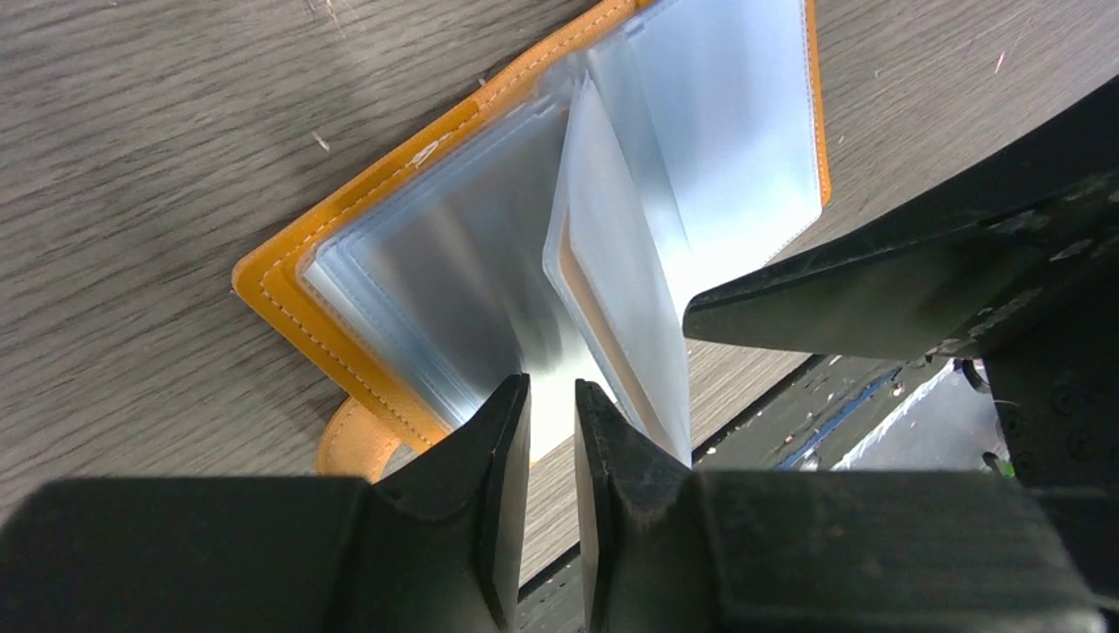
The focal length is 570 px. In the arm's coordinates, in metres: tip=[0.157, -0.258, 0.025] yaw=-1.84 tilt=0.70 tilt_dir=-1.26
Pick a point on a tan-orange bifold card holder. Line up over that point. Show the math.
Tan-orange bifold card holder: pixel (615, 181)
Where the gripper would land: (537, 379)
Gap right in the image ≈ 0.015 m
Gap up in the image ≈ 0.054 m
Image right, in the arm's axes = (cos(yaw), sin(yaw)) = (cos(-1.84), sin(-1.84)) = (-0.266, -0.964)
Image up, in the arm's axes = (-sin(yaw), cos(yaw)) = (0.964, -0.266)
Move = gap right × image right + gap up × image up = 0.015 × (-0.266, -0.964) + 0.054 × (0.964, -0.266) = (0.048, -0.029) m
Target = tip + move = (0.157, -0.258) + (0.048, -0.029) = (0.205, -0.287) m
Distance to move = √(0.048² + (-0.029)²) = 0.056 m
Lined up before moving (within 0.02 m)? 0.056 ≥ 0.02, so no
